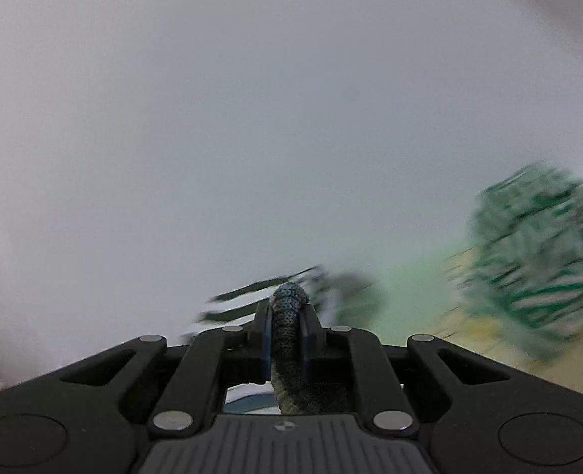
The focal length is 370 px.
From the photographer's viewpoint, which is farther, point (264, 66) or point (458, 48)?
point (264, 66)

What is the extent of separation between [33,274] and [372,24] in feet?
3.61

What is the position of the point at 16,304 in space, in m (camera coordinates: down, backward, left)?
(0.250, -1.056, 0.974)

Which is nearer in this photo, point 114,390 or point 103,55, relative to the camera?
point 114,390

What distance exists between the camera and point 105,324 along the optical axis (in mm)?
920

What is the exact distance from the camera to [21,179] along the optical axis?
0.79 m

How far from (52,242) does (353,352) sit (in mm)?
1002

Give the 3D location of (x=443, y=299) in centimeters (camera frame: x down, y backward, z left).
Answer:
(9.0, -50.2, -21.8)

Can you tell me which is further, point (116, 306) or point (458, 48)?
point (116, 306)

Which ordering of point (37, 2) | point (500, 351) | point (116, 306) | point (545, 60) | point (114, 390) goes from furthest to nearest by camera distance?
point (116, 306)
point (37, 2)
point (545, 60)
point (500, 351)
point (114, 390)

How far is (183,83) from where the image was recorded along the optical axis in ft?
1.91

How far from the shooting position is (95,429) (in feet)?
0.16

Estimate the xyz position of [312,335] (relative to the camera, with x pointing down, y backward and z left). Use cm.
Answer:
(2.7, -10.0, -0.6)

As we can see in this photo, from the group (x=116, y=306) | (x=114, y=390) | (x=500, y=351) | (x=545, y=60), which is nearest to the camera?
(x=114, y=390)

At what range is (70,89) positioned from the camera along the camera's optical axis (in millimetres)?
642

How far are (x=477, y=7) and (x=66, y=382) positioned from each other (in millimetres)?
598

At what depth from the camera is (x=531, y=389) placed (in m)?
0.06

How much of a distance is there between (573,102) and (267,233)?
0.57 m

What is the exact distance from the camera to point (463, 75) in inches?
18.53

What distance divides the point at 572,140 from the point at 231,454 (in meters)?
0.63

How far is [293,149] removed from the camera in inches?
23.21

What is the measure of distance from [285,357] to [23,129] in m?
0.94

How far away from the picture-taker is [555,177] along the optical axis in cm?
35.0
